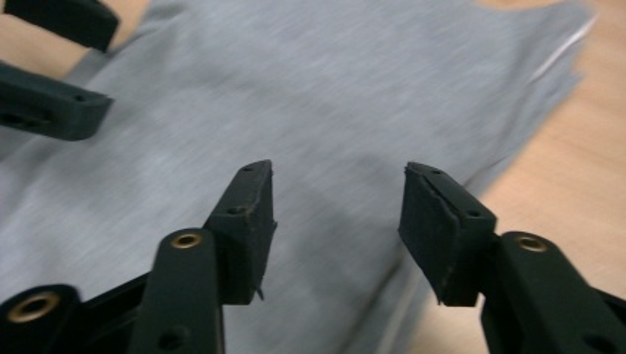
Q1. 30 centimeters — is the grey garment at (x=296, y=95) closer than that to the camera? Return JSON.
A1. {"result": true}

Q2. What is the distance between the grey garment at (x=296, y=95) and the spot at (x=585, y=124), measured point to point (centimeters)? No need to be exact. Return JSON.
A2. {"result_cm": 15}

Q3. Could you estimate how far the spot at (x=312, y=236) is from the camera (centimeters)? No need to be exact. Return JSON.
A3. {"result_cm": 13}

